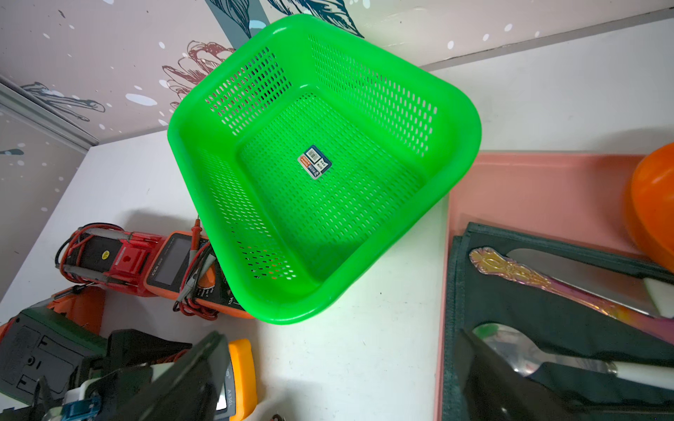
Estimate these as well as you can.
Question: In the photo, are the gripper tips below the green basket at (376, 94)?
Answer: yes

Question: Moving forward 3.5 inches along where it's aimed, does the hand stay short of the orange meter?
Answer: yes

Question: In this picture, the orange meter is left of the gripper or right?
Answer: left

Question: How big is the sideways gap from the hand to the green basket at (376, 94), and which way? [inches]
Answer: 1.8 inches right

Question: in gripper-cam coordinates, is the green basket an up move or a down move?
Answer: up

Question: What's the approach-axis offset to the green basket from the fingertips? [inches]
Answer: 10.7 inches

